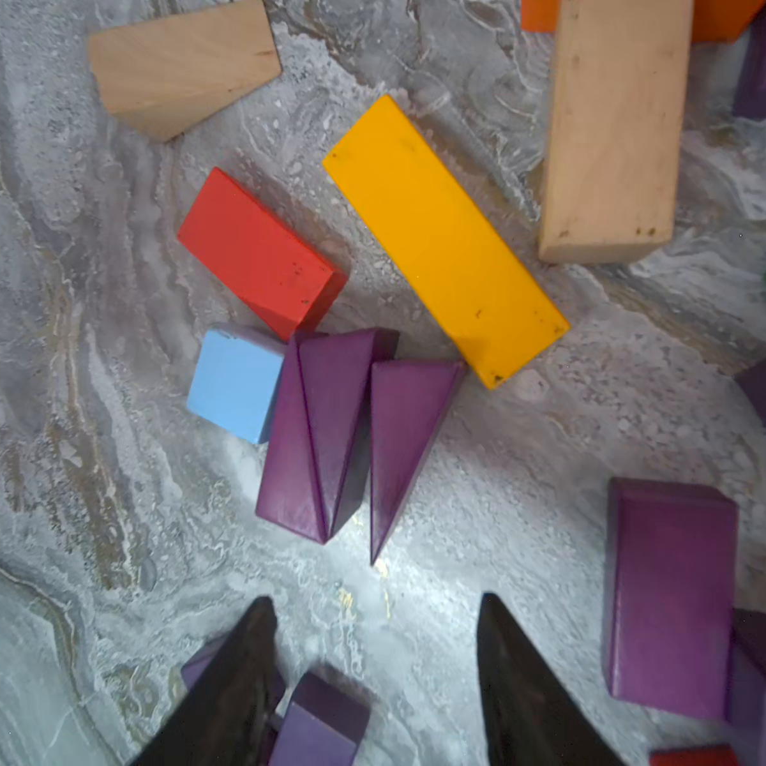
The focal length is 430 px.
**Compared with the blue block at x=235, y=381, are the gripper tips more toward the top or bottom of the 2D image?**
bottom

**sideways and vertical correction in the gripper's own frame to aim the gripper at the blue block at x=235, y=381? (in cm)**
4.5 left; 2.3 up

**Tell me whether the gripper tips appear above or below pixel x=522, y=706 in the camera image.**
above

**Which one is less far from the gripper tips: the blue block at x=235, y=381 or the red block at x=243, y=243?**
blue block

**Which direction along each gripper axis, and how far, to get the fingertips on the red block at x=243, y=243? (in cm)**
4.6 left; 5.9 up; 9.4 forward

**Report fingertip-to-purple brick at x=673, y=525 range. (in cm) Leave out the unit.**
8.8

